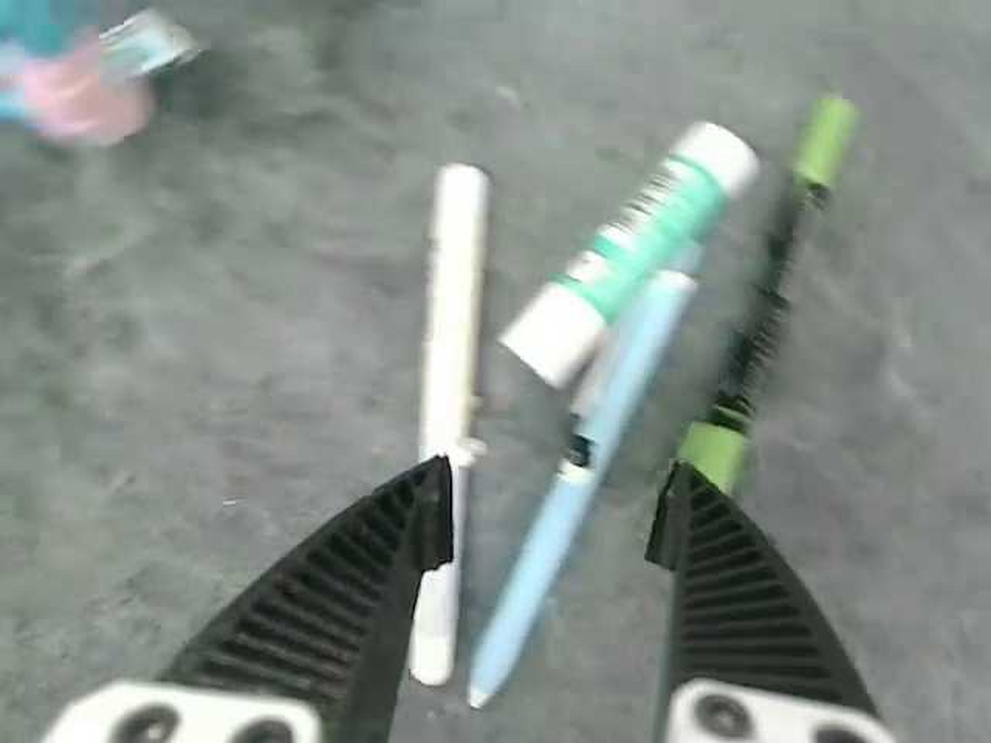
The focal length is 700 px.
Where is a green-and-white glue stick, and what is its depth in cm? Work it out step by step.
Pixel: (709, 163)
Edge pixels: (528, 364), (736, 137)
Size in pixels = sqrt((736 - 528)^2 + (364 - 137)^2) = 308 px
Actual size ≈ 8.2 cm
Depth = focal length * actual size / size in pixels = 700 * 8.2 / 308 = 18.6 cm
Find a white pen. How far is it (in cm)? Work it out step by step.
Pixel: (459, 208)
Edge pixels: (421, 423), (469, 425)
Size in pixels = sqrt((469 - 421)^2 + (425 - 423)^2) = 48 px
Actual size ≈ 1.3 cm
Depth = focal length * actual size / size in pixels = 700 * 1.3 / 48 = 19.0 cm
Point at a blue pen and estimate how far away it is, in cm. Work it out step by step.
Pixel: (613, 390)
Edge pixels: (467, 697), (678, 255)
Size in pixels = sqrt((678 - 467)^2 + (697 - 255)^2) = 490 px
Actual size ≈ 14.0 cm
Depth = focal length * actual size / size in pixels = 700 * 14.0 / 490 = 20.0 cm
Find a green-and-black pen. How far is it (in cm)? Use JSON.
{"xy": [714, 448], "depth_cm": 19.8}
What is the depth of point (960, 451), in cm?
21.5
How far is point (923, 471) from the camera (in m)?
0.21
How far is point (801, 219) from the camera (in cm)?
20.3
